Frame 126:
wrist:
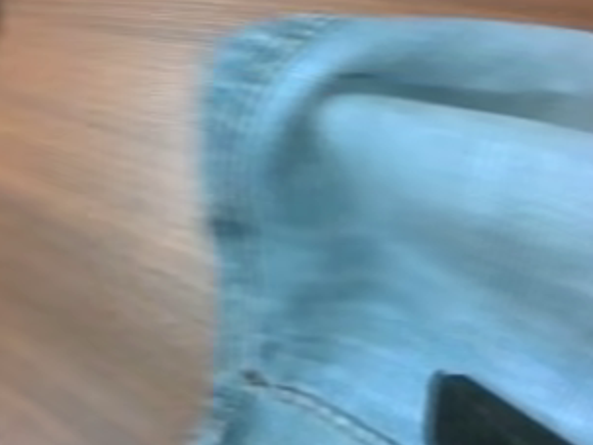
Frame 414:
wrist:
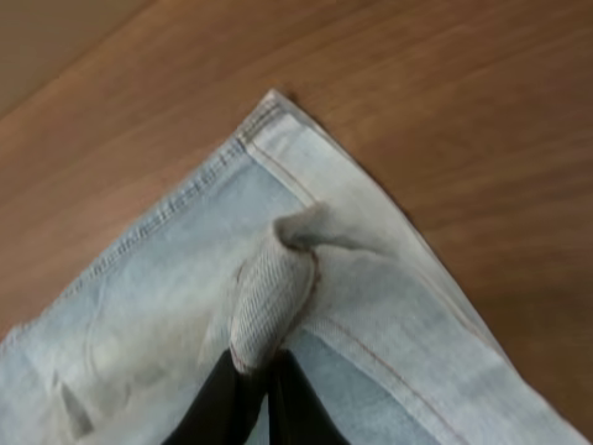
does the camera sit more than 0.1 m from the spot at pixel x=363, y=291 yep
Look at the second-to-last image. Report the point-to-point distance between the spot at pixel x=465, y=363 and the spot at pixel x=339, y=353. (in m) 0.043 m
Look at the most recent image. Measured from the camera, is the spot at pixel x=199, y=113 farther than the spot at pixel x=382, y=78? yep
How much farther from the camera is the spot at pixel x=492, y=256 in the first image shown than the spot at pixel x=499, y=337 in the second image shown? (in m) 0.040 m
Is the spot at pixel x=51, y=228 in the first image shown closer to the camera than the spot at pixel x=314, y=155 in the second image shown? nope
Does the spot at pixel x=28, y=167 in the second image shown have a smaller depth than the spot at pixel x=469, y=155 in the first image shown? nope
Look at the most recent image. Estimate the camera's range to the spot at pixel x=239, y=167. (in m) 0.247 m
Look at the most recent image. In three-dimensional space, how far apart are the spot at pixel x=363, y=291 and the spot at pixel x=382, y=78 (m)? 0.113 m
